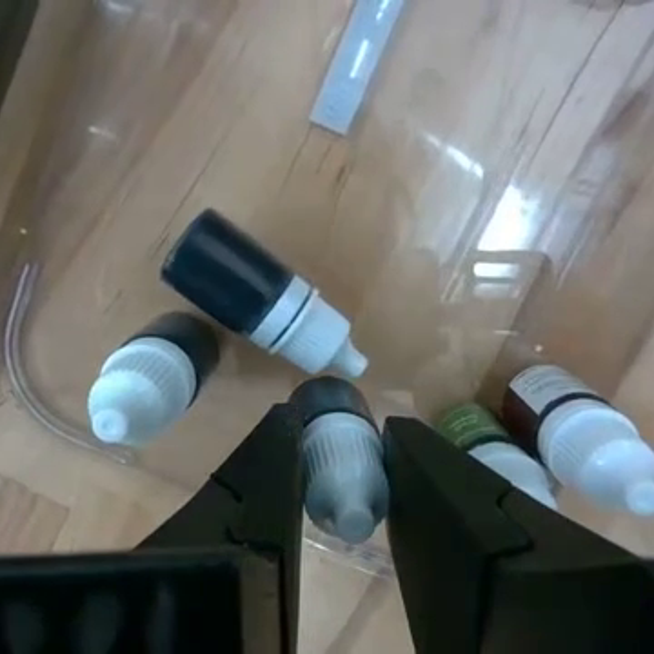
Discarding the one that sits lower in the picture, which of the white cap at pixel [142, 389] or the white-capped dropper bottle at pixel [227, 275] is kept?
A: the white-capped dropper bottle B: the white cap
Answer: A
Which side of the photo is the white-capped dropper bottle at pixel [227, 275] not on, right or left?
A: right B: left
Answer: A
